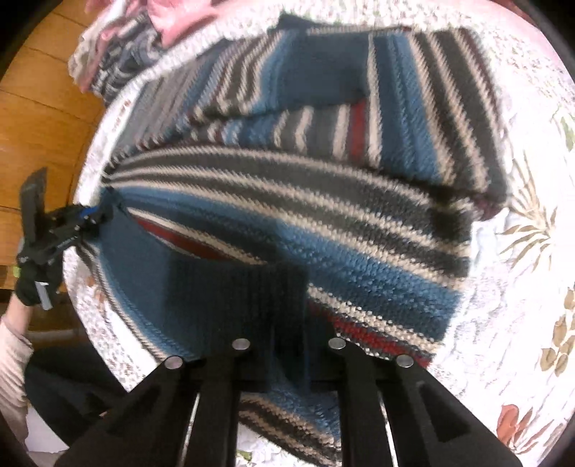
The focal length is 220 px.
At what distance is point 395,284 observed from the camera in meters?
0.126

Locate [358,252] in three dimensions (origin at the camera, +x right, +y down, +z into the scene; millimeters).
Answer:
(46, 5, 139)

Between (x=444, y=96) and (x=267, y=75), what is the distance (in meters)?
0.166

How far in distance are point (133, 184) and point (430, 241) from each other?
0.349m

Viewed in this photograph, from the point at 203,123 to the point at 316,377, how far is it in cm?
25.1

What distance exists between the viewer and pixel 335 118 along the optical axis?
0.491 feet

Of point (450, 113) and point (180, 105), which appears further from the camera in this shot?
point (180, 105)

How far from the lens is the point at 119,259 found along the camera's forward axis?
230 mm

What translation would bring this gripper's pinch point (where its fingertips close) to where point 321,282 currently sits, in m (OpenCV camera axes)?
(0.022, -0.011, 0.017)

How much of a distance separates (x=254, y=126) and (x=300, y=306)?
0.158m

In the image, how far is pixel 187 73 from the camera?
0.245 m

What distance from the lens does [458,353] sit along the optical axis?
0.108 m

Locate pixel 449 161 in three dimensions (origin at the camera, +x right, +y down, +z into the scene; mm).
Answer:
(107, -55, 110)

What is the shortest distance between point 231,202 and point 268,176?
39 millimetres

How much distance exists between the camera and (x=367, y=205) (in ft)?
0.455

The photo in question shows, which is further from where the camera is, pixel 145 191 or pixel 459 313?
pixel 145 191

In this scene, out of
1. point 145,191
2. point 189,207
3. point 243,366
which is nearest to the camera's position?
point 243,366

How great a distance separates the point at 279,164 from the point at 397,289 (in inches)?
4.97

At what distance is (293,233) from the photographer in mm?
158

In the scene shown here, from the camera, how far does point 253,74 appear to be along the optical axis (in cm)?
18.1

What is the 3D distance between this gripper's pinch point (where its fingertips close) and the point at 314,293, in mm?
25

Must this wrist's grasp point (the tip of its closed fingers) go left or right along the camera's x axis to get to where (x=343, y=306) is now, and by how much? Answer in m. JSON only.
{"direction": "right", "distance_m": 0.035}

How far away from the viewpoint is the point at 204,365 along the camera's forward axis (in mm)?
70

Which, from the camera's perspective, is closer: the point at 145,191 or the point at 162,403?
the point at 162,403

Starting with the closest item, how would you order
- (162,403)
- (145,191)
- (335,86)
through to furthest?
(162,403)
(335,86)
(145,191)

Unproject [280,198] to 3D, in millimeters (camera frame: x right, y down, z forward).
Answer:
(-6, -35, 164)

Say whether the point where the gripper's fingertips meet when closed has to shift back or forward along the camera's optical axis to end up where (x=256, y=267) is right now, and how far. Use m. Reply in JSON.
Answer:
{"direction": "forward", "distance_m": 0.034}
